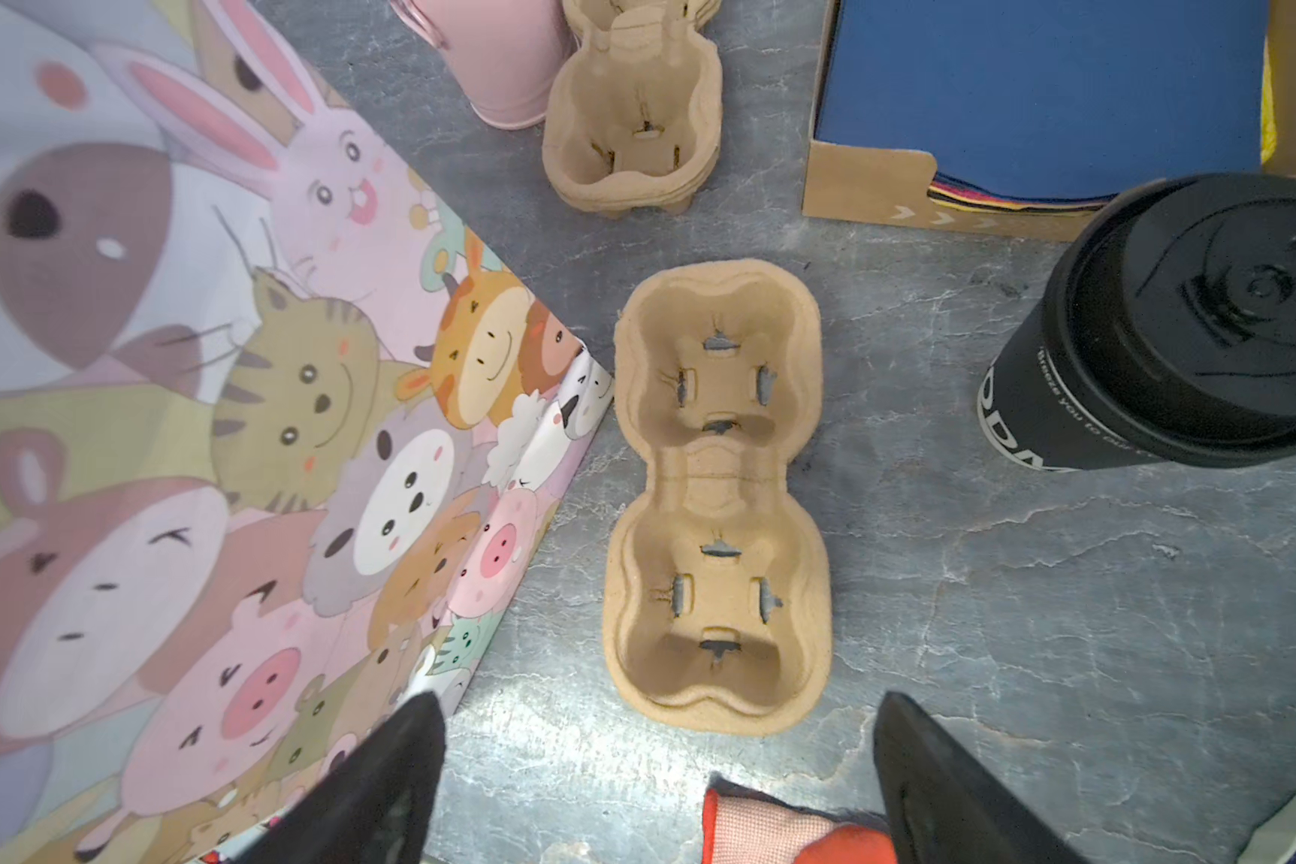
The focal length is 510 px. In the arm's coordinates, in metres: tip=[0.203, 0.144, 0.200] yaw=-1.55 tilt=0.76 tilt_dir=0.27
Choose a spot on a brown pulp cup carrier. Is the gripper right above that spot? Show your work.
Brown pulp cup carrier: pixel (717, 584)
Going straight down, the gripper lands at: (731, 628)
Error right in the picture ≈ -0.007 m
Error up in the picture ≈ 0.021 m
Picture right, in the arm's axes = (cos(yaw), sin(yaw)) = (cos(-1.55), sin(-1.55)) = (0.021, -1.000)
Picture up, in the arm's axes = (-sin(yaw), cos(yaw)) = (1.000, 0.021)
Move = error right * picture right + error up * picture up = -0.007 * (0.021, -1.000) + 0.021 * (1.000, 0.021) = (0.021, 0.007) m
Goal = tip + move = (0.203, 0.144) + (0.021, 0.007) = (0.224, 0.151) m
Length of the move = sqrt(0.021^2 + 0.007^2) = 0.022 m
Lined up (within 0.02 m)? 0.022 >= 0.02, so no
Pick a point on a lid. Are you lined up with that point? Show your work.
Lid: pixel (1247, 255)
Going straight down, the gripper lands at: (731, 628)
Error right in the picture ≈ 0.165 m
Error up in the picture ≈ 0.110 m
Picture right, in the arm's axes = (cos(yaw), sin(yaw)) = (cos(-1.55), sin(-1.55)) = (0.021, -1.000)
Picture up, in the arm's axes = (-sin(yaw), cos(yaw)) = (1.000, 0.021)
Move = error right * picture right + error up * picture up = 0.165 * (0.021, -1.000) + 0.110 * (1.000, 0.021) = (0.113, -0.163) m
Goal = tip + move = (0.203, 0.144) + (0.113, -0.163) = (0.316, -0.019) m
Length of the move = sqrt(0.113^2 + (-0.163)^2) = 0.198 m
Lined up (within 0.02 m)? 0.198 >= 0.02, so no
